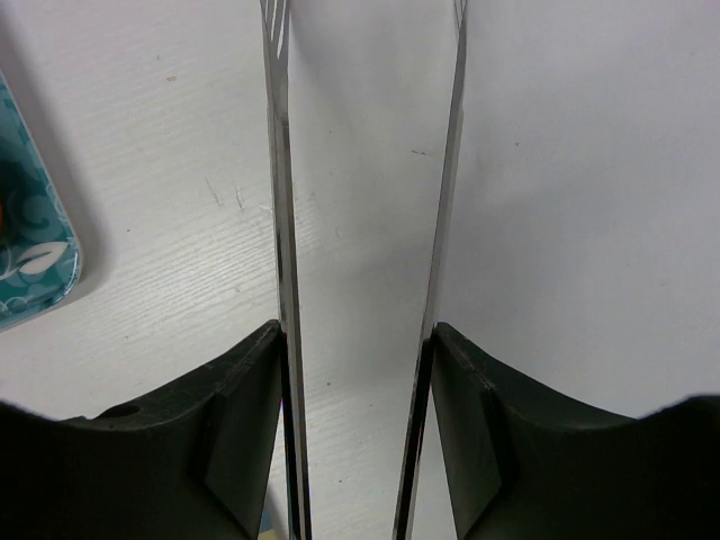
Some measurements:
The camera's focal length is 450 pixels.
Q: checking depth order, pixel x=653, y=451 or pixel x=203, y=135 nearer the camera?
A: pixel x=653, y=451
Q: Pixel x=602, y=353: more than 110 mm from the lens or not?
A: yep
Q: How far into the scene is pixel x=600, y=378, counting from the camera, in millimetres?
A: 223
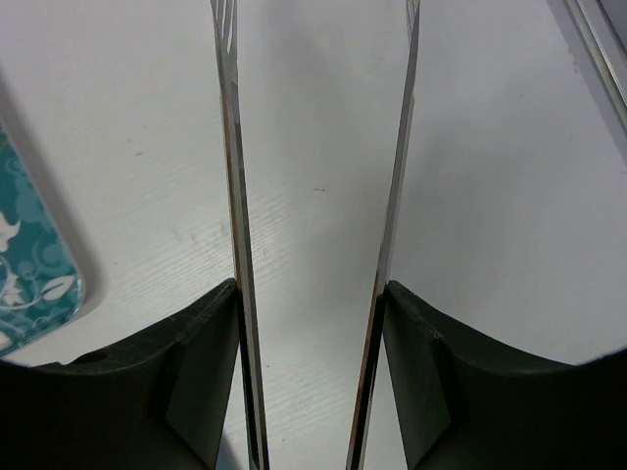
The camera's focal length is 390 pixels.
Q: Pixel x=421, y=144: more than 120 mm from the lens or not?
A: yep
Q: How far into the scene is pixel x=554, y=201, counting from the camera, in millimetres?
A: 244
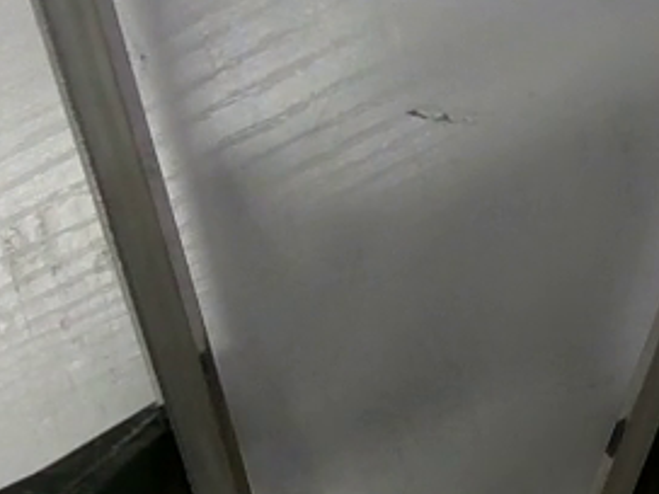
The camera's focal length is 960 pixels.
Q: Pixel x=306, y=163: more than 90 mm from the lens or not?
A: yep
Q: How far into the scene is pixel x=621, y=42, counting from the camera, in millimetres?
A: 137
